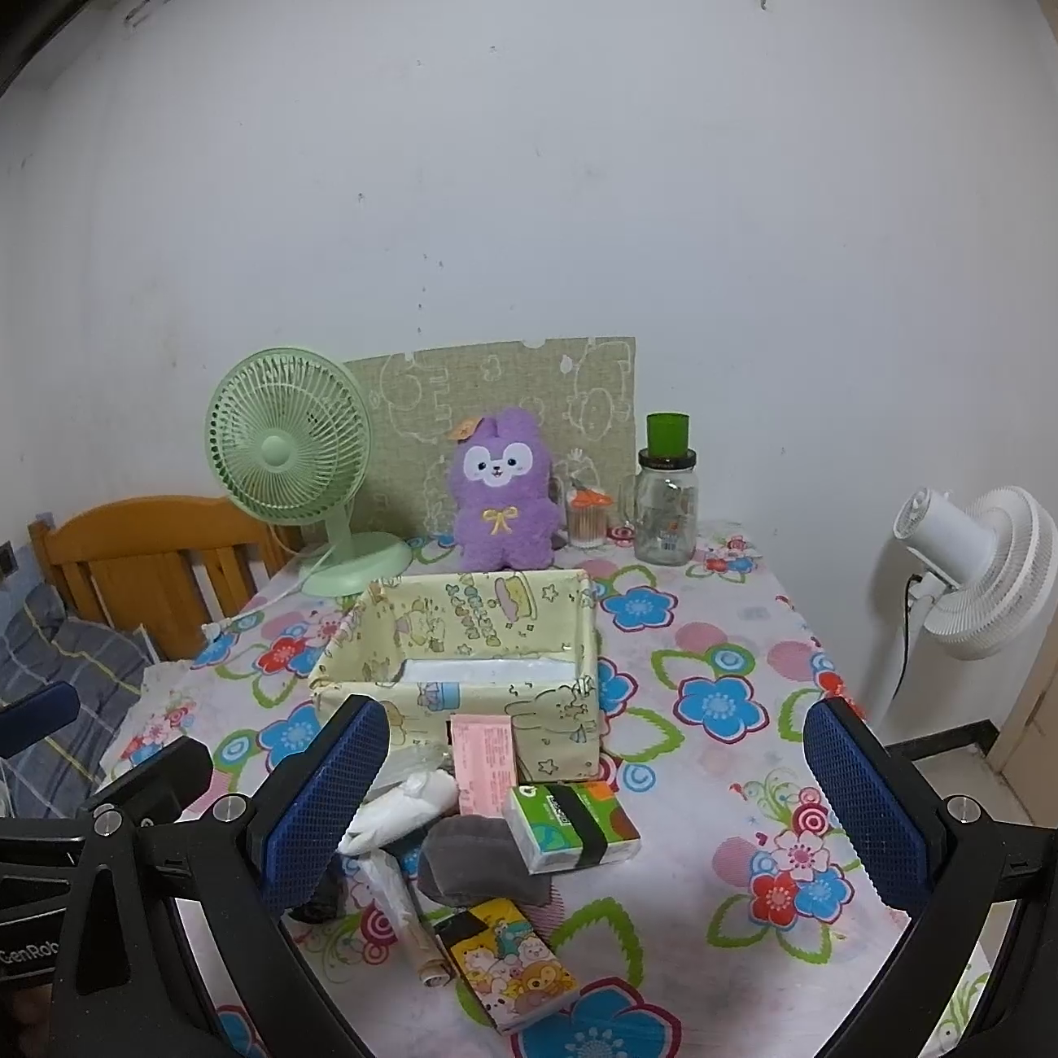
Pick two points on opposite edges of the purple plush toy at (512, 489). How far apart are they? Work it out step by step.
Physical size ≈ 12.5 cm
Endpoints: (453, 495), (547, 486)
Size in pixels = √((547 − 453)² + (495 − 486)²) = 94 px
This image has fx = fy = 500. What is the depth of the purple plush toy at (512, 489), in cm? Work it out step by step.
Distance = focal length × physical size / size in pixels = 500 × 12.5 / 94 = 66.5 cm
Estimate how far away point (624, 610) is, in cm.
54.8
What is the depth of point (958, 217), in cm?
53.4
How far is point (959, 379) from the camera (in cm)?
66.3
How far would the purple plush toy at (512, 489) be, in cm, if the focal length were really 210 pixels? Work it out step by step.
Distance = focal length × physical size / size in pixels = 210 × 12.5 / 94 = 27.9 cm
